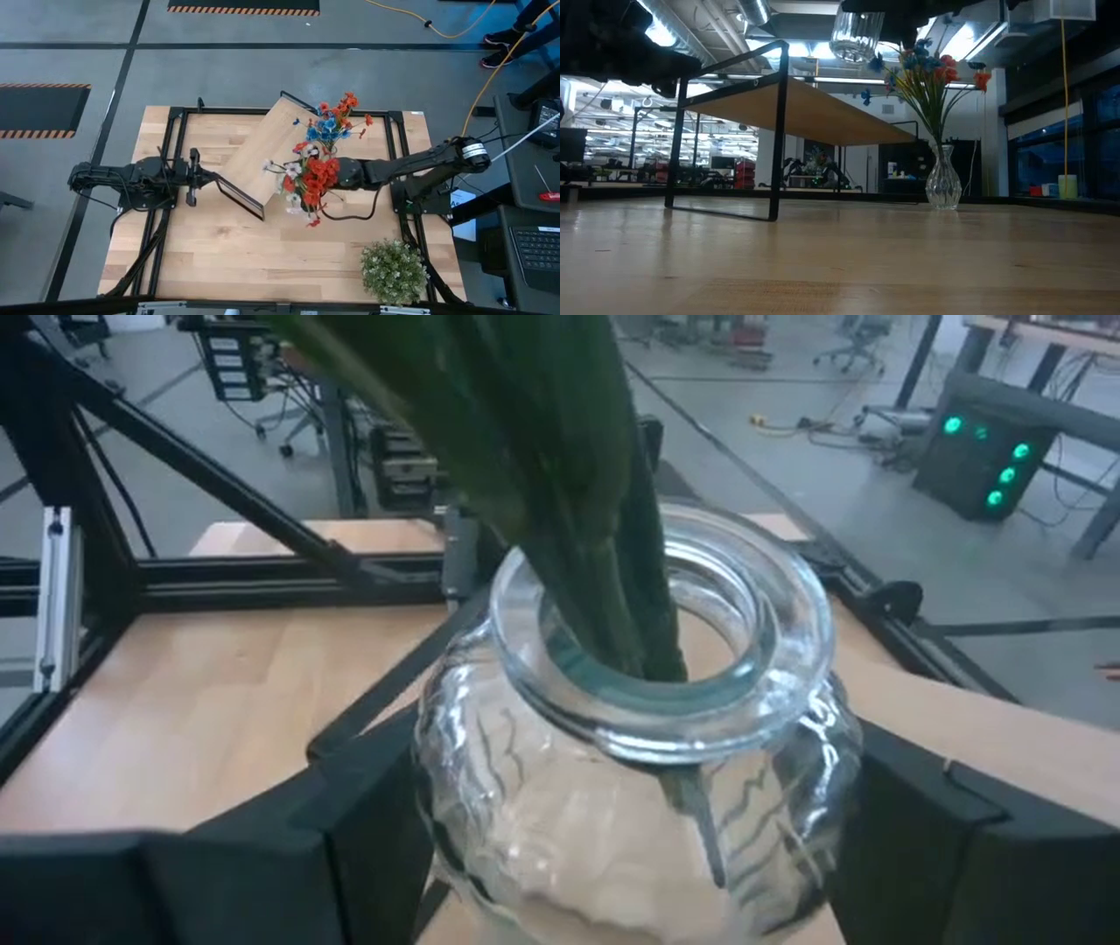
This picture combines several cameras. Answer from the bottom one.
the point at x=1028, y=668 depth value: 196.7 cm
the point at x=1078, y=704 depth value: 181.9 cm
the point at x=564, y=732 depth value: 7.4 cm
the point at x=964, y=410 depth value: 297.8 cm
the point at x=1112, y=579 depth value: 250.0 cm
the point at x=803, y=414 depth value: 390.4 cm
